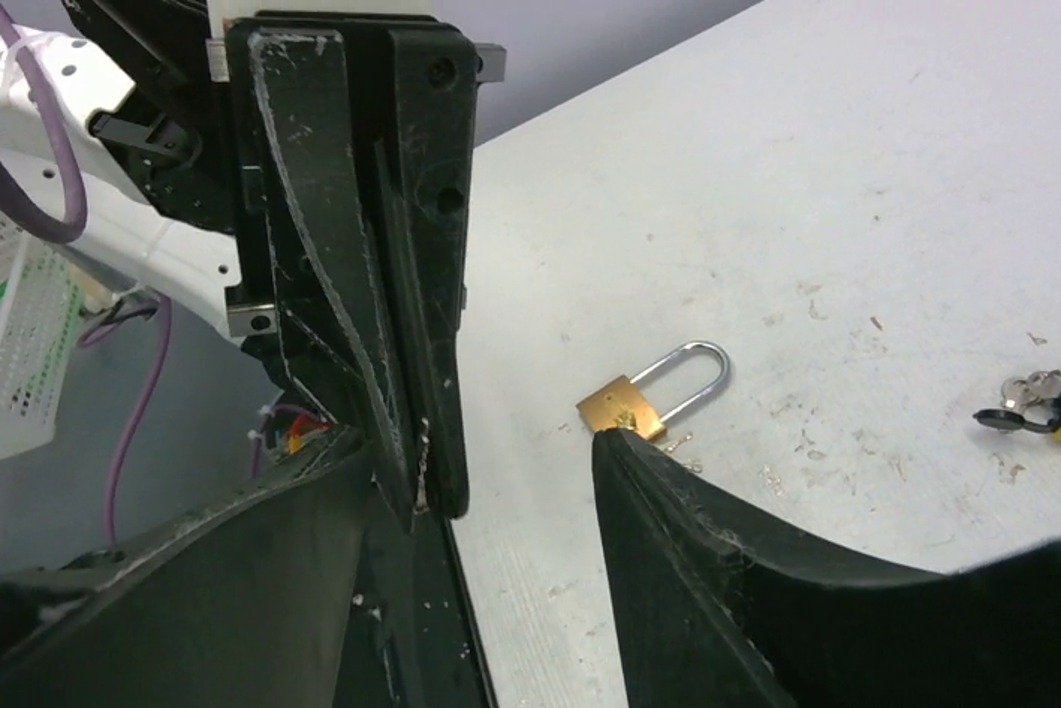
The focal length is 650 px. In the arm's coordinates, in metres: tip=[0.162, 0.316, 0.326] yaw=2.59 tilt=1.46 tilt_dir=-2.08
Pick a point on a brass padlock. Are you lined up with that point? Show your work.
Brass padlock: pixel (614, 407)
Going straight down, the gripper lands at: (667, 652)
Offset right in the picture ≈ -0.014 m
Offset up in the picture ≈ 0.169 m
Picture right, in the arm's axes = (cos(yaw), sin(yaw)) = (cos(2.59), sin(2.59)) = (-0.852, 0.524)
Picture up, in the arm's axes = (-sin(yaw), cos(yaw)) = (-0.524, -0.852)
Move = offset right × picture right + offset up × picture up = -0.014 × (-0.852, 0.524) + 0.169 × (-0.524, -0.852) = (-0.077, -0.151) m
Goal = tip + move = (0.162, 0.316) + (-0.077, -0.151) = (0.085, 0.165) m
Distance to move = √((-0.077)² + (-0.151)²) = 0.169 m
Lined up (within 0.02 m)? 0.169 ≥ 0.02, so no
